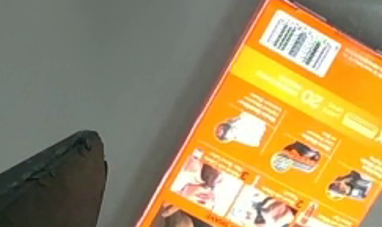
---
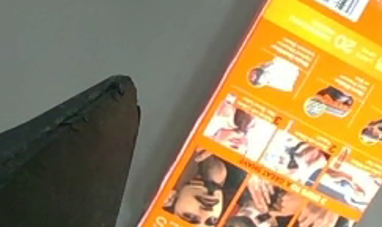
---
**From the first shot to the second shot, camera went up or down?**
Down

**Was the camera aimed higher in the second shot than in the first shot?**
No

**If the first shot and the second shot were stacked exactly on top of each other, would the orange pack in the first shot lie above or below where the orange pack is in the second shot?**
Below

